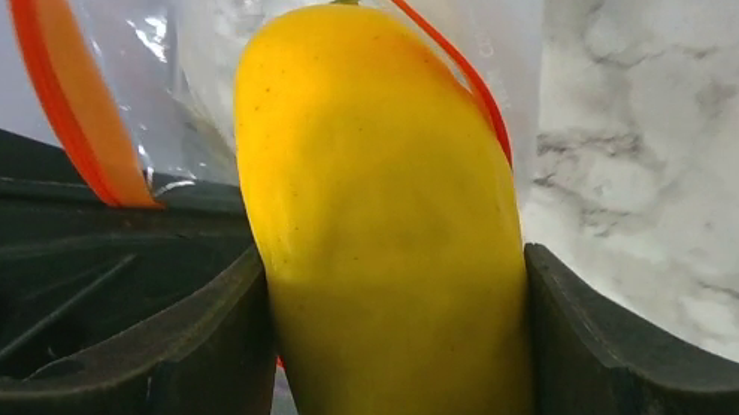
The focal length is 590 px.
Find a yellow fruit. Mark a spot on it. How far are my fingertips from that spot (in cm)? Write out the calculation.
Where the fingertips would meet: pixel (409, 257), depth ≈ 14.9 cm
Yellow fruit: pixel (378, 179), depth ≈ 11.1 cm
Forward = object depth − fingertip depth = 11.1 − 14.9 = -3.8 cm
Right of the fingertips ≈ -0.4 cm
Down from the fingertips ≈ -2.0 cm
Total distance = √(forward² + right² + down²) = √((-3.8)² + (-0.4)² + (-2.0)²) = 4.3 cm
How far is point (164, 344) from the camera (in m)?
0.084
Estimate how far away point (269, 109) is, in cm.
11.5
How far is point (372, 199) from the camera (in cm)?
11.0
